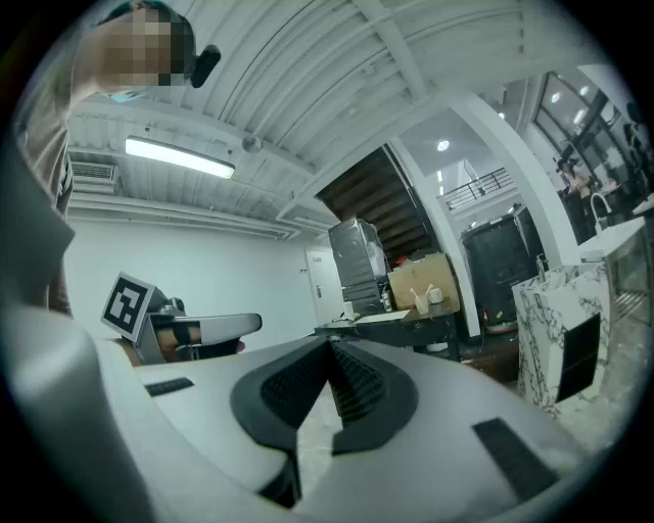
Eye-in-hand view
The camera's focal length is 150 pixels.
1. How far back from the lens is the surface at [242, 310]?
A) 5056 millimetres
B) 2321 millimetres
B)
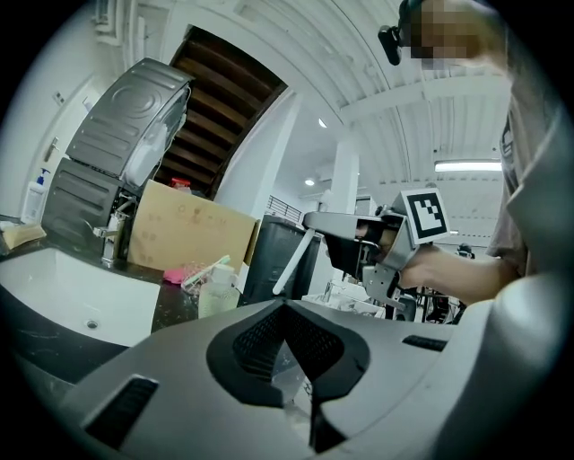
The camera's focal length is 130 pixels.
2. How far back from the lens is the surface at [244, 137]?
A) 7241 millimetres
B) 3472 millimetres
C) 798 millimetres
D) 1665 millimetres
D)
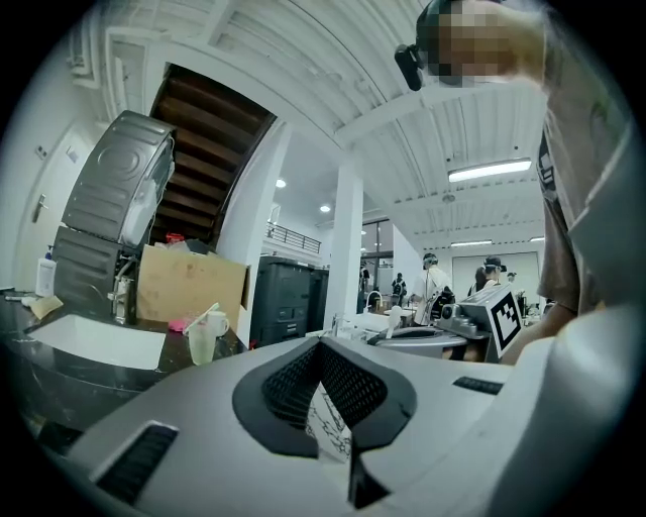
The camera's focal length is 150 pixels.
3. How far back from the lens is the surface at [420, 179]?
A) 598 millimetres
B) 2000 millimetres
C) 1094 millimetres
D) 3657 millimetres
B)
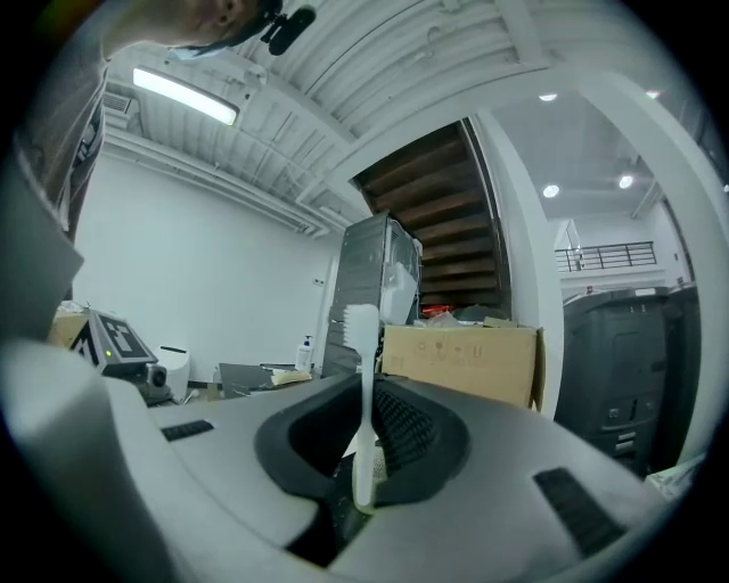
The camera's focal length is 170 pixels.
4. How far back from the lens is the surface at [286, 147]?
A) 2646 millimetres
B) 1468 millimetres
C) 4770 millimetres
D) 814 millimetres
B)
